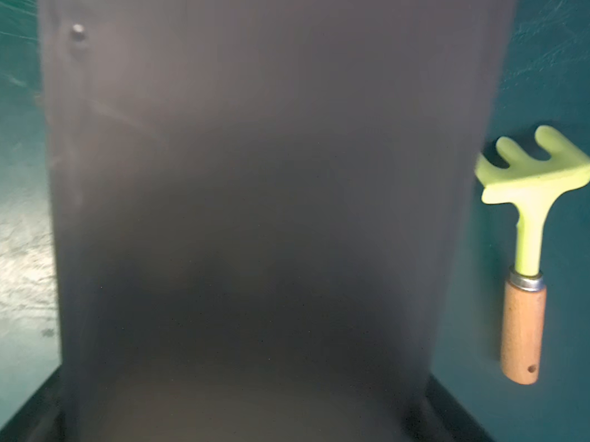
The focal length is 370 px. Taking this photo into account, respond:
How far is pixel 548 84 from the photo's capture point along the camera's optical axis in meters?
0.295

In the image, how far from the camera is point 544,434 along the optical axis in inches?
15.82

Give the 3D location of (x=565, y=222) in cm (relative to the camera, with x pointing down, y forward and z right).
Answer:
(-0.3, 33.8, 20.2)

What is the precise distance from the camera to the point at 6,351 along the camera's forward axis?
229 mm

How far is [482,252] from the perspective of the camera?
322 millimetres

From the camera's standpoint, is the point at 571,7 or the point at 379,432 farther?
the point at 571,7

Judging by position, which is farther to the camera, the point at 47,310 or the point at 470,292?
the point at 470,292

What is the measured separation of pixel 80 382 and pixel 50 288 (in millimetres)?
204

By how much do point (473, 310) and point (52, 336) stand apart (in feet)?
1.025

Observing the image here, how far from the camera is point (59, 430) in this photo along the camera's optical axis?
0.071 metres

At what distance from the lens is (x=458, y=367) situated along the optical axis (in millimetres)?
349

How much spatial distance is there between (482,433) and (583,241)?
0.330m

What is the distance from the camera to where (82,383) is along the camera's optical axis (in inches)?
2.50

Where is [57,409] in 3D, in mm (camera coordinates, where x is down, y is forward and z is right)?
(35, 72, -47)

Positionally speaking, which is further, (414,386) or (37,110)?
(37,110)

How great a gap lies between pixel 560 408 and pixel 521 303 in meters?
0.143

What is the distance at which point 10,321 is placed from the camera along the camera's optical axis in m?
0.224

